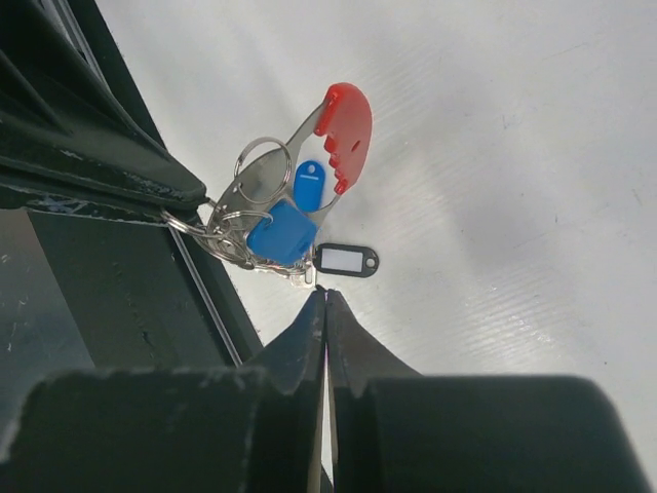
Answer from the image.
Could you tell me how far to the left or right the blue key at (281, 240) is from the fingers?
Left: 1.6cm.

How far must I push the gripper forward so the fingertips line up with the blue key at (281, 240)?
1.6cm.

